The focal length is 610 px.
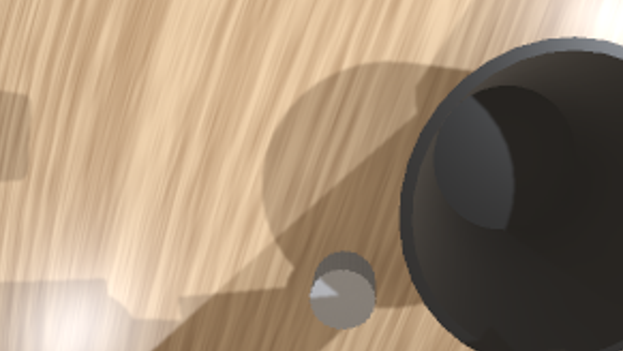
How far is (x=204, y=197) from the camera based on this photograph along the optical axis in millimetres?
221

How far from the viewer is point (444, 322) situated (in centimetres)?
13.9

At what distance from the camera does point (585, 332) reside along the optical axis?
0.477 feet

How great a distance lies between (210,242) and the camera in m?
0.224

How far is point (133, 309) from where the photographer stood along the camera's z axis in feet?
0.765

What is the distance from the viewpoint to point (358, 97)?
0.683 ft

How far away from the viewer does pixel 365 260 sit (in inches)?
8.62

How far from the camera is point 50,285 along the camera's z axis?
0.235 metres
